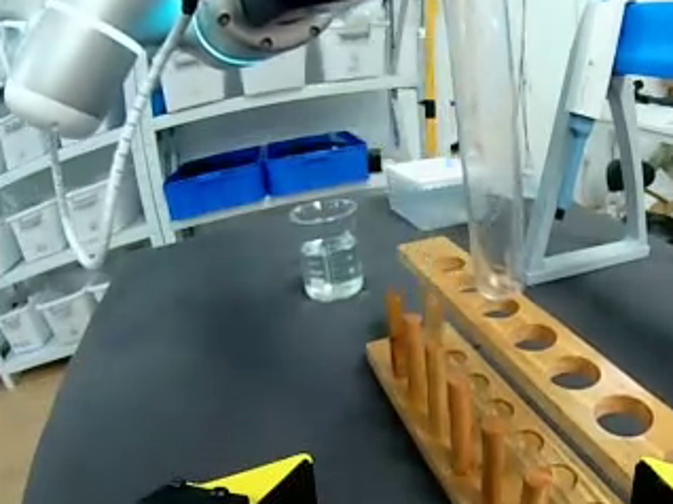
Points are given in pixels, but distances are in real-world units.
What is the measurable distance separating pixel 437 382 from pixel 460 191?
38.5 centimetres

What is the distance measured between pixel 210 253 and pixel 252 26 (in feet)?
1.359

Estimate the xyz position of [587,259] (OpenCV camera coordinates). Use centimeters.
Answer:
(24.8, 0.3, 39.7)

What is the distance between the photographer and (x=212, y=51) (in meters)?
0.280

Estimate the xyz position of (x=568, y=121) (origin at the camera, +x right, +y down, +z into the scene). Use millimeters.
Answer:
(176, -110, 311)

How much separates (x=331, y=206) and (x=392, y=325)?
20.2 centimetres

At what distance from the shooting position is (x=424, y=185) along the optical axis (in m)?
0.542

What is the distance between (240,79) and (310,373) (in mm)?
1630

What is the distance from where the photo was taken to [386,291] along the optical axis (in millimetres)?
426

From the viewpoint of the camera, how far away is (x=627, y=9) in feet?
0.888

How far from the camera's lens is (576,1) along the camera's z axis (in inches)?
87.91

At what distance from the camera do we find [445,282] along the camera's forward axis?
0.240 metres

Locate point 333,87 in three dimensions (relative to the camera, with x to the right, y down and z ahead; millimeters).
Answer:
(-43, -639, 1685)

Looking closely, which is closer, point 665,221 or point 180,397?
point 180,397

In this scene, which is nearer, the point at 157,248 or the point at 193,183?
the point at 157,248

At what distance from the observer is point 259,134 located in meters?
2.256

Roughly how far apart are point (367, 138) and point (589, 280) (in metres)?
2.082

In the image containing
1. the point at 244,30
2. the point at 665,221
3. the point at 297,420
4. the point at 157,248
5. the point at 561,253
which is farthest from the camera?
the point at 665,221

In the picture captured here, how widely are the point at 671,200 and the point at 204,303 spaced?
2.684 meters

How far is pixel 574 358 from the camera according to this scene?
159 mm

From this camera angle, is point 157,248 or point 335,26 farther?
point 335,26

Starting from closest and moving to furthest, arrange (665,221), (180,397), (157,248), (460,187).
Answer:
(180,397), (460,187), (157,248), (665,221)

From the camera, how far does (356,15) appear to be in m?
1.540
